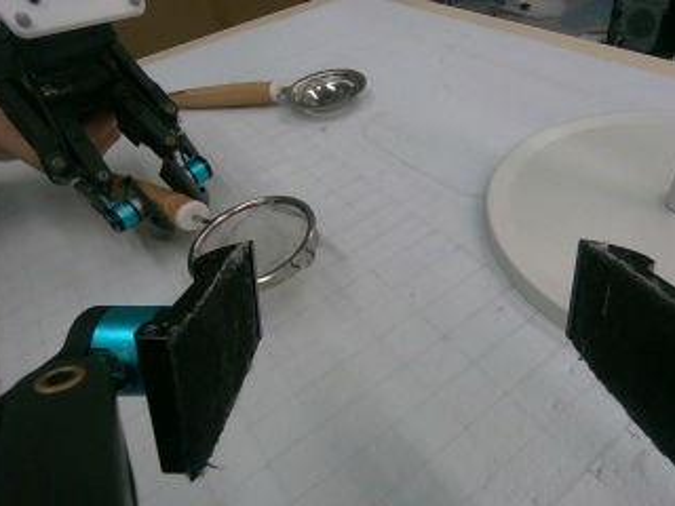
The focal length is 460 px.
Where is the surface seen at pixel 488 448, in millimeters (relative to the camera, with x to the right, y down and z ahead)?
(59, 76, 174)

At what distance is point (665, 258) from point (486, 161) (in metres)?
0.13

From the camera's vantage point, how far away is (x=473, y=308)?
0.731ft

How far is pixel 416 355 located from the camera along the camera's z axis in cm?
21.0

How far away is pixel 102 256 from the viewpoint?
1.006 ft

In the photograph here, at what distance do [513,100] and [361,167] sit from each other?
5.70 inches

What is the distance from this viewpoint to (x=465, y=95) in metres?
0.38

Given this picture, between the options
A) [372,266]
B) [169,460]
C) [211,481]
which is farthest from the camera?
[372,266]

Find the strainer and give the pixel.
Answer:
[256,241]

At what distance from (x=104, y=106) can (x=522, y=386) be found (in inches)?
11.36

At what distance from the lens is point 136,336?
0.07 metres

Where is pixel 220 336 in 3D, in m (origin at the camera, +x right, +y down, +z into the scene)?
(-0.021, 0.015, 0.083)

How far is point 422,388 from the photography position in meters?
0.20

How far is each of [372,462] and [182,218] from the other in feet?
0.56

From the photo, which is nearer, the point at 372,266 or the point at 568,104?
the point at 372,266

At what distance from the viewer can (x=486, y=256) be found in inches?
9.70

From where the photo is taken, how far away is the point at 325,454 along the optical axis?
185 millimetres

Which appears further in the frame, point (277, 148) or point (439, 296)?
point (277, 148)
